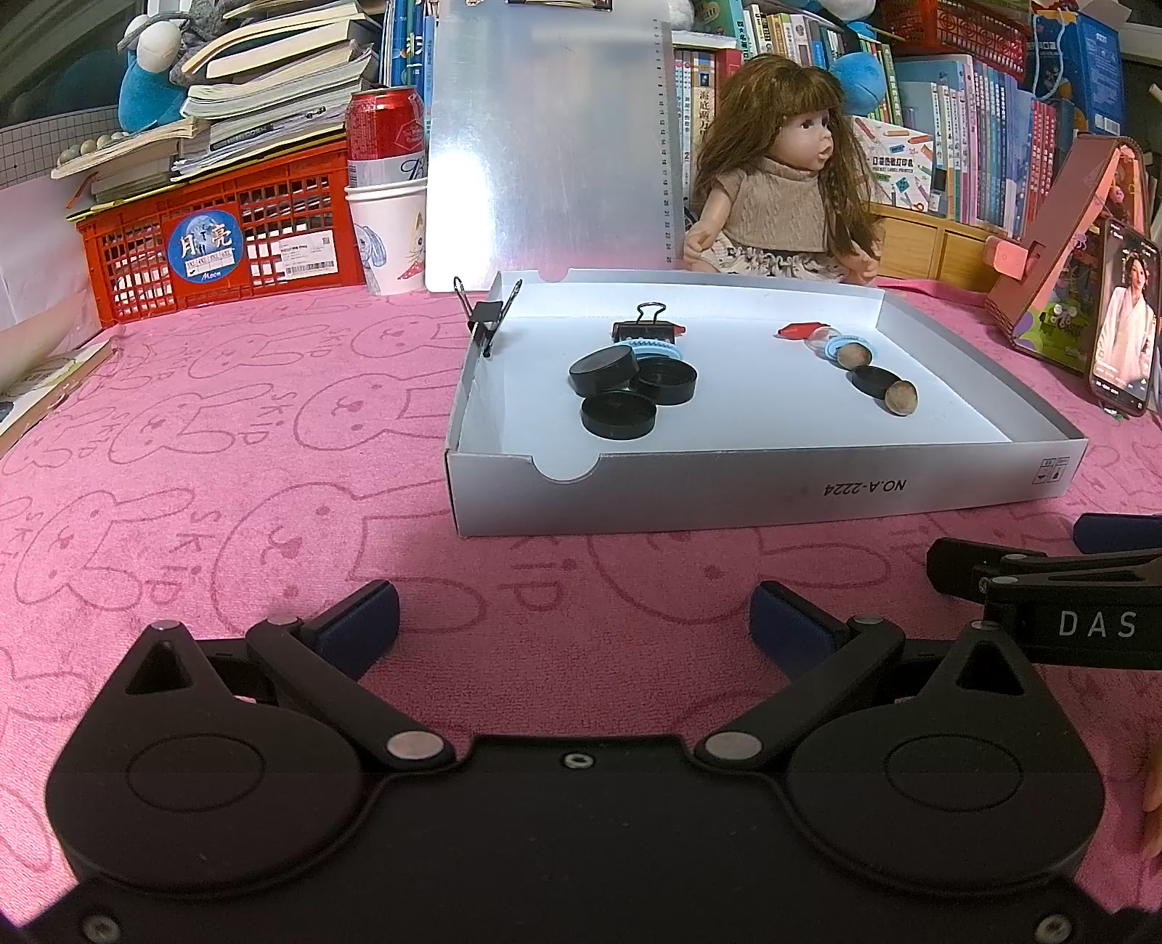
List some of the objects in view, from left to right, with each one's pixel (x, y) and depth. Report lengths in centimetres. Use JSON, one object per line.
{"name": "red plastic basket", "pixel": [132, 278], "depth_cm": 43.8}
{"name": "book", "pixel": [245, 98], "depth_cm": 35.5}
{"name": "book", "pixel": [321, 37], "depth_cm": 33.5}
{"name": "red soda can", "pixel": [385, 128], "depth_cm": 35.1}
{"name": "white paper cup", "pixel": [388, 220], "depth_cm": 40.0}
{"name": "white paper cup", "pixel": [407, 168], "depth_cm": 38.2}
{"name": "black binder clip", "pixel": [489, 316], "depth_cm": 27.4}
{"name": "black round cap", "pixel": [609, 368], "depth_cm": 25.3}
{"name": "black round cap", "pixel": [610, 414], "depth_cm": 23.9}
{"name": "black round cap", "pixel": [665, 381], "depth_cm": 26.3}
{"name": "black binder clip", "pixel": [667, 331], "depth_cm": 30.8}
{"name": "brown-haired doll", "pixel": [781, 188], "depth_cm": 41.2}
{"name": "book", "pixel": [801, 38], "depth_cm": 43.5}
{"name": "black round cap", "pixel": [874, 381], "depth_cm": 27.6}
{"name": "book", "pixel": [900, 158], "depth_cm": 45.8}

